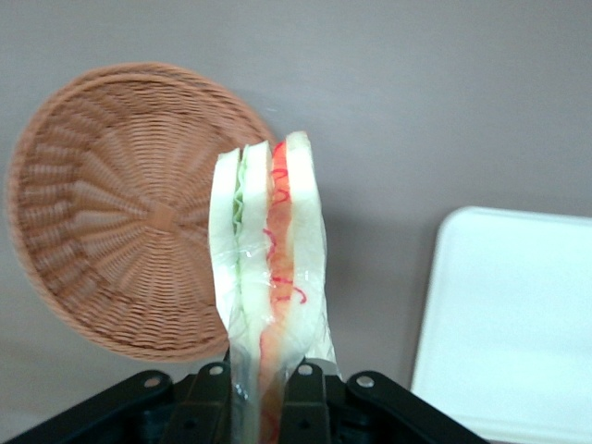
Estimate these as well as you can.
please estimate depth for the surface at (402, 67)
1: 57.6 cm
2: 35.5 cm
2
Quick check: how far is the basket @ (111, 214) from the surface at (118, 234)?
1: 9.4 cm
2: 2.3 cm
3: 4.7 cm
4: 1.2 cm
2
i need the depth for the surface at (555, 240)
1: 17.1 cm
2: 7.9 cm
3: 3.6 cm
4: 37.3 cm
4
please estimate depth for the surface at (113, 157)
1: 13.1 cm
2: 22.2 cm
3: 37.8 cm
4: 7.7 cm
3
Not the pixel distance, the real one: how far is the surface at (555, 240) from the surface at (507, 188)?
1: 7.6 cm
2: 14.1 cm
1
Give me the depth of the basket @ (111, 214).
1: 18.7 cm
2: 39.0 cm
2
